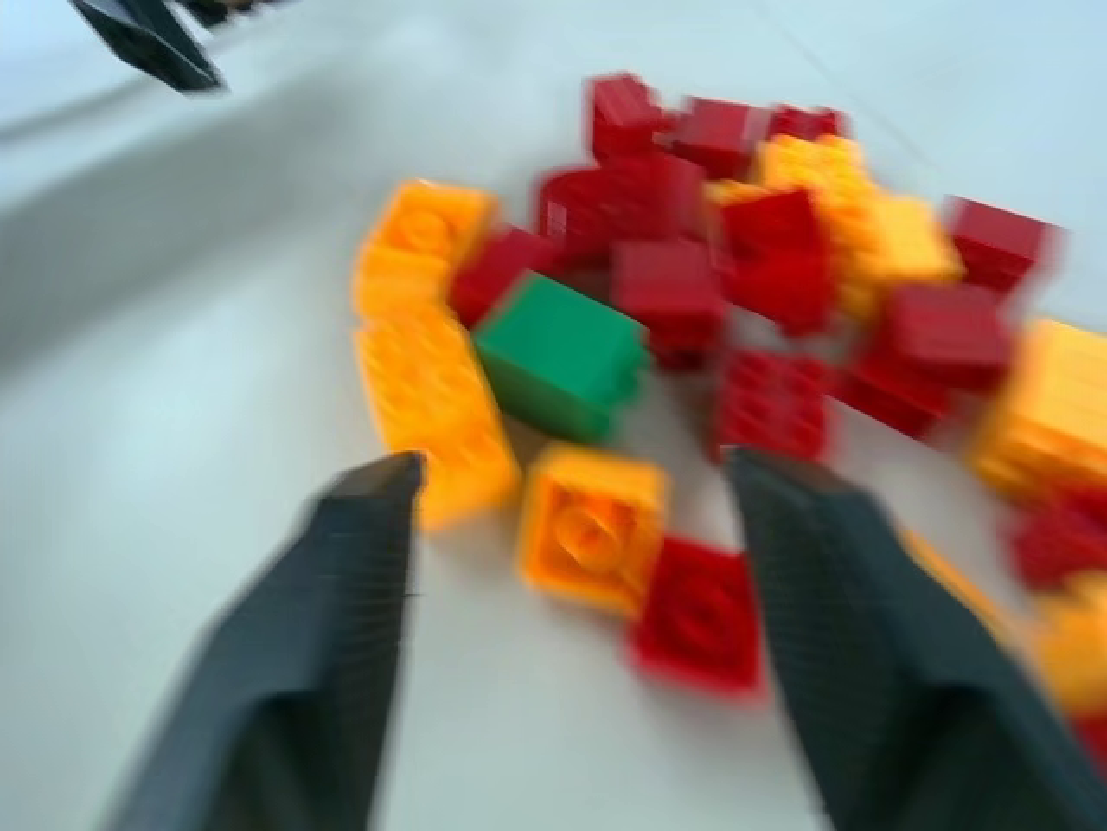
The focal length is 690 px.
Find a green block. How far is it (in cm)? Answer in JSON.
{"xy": [563, 355], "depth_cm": 17.7}
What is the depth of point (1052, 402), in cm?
16.7
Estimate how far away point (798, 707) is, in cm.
8.0
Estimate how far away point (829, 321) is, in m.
0.206
